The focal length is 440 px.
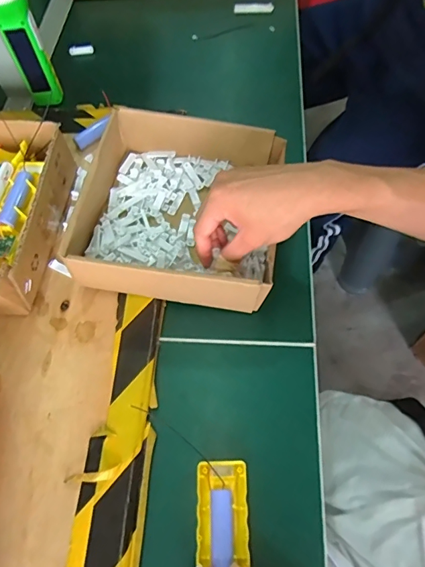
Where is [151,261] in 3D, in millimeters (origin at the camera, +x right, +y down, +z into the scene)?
(-65, -24, 465)

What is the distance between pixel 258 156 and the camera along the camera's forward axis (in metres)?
0.521

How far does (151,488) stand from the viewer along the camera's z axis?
39.0cm

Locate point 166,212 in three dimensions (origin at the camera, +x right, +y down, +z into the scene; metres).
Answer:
(-0.054, -0.084, 0.518)

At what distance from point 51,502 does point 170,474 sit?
0.104m

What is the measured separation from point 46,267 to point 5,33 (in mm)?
312

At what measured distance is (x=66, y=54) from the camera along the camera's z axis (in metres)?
0.704

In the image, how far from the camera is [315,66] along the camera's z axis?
897 mm

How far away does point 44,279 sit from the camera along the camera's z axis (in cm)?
48.7

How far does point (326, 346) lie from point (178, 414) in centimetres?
87.9

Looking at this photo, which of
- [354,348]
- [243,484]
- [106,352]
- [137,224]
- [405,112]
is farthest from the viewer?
[354,348]

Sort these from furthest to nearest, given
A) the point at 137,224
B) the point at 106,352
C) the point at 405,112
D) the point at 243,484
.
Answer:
the point at 405,112 > the point at 137,224 > the point at 106,352 > the point at 243,484

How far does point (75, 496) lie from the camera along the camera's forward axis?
0.380 meters

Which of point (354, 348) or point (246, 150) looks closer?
point (246, 150)

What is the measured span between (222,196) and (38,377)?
254 mm

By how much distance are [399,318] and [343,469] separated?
3.029 feet

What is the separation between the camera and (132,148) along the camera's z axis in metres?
0.545

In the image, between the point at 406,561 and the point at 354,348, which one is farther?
the point at 354,348

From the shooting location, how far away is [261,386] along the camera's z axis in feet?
1.431

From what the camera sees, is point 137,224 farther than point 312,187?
Yes

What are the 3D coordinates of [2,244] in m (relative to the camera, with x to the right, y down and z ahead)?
(-0.210, -0.039, 0.437)

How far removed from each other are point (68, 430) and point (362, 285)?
1.049 meters

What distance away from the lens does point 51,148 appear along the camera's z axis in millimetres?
475
